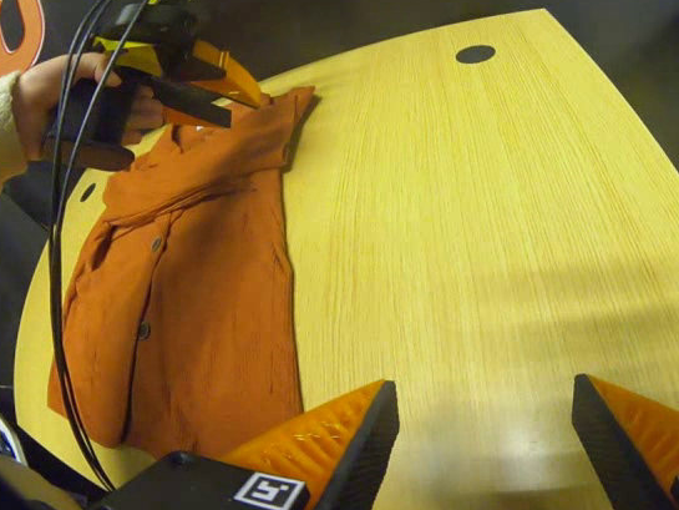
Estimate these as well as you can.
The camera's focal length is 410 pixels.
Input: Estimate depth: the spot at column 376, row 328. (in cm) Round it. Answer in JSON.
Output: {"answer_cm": 30}
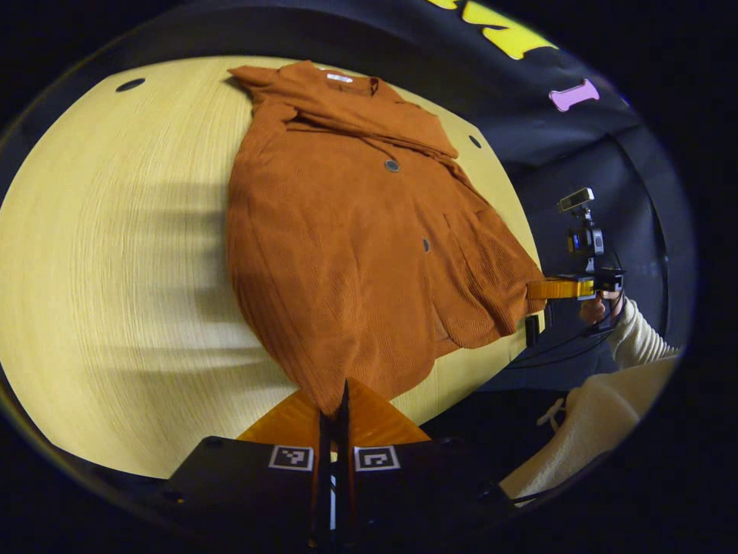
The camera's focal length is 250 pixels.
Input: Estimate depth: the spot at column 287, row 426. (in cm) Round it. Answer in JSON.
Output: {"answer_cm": 8}
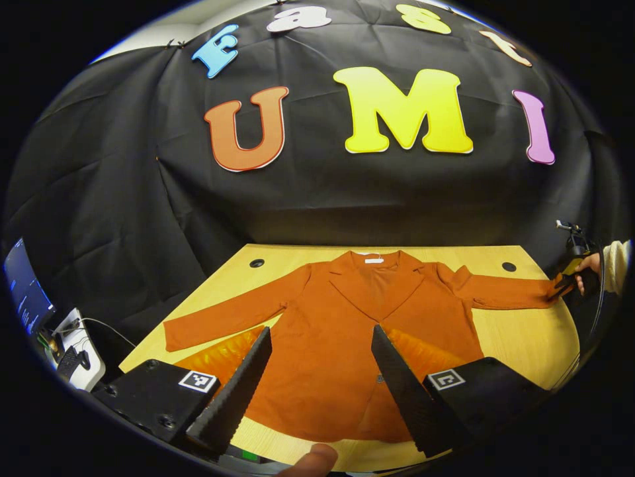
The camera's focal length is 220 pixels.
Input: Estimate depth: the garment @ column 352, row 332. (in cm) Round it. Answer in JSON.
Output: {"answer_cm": 37}
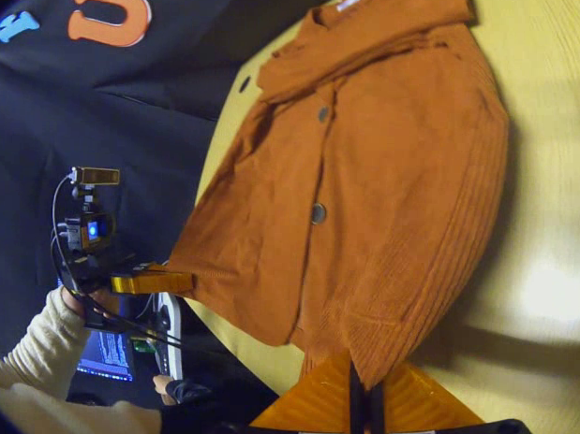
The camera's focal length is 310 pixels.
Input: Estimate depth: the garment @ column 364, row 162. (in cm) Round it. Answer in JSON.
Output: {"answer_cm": 26}
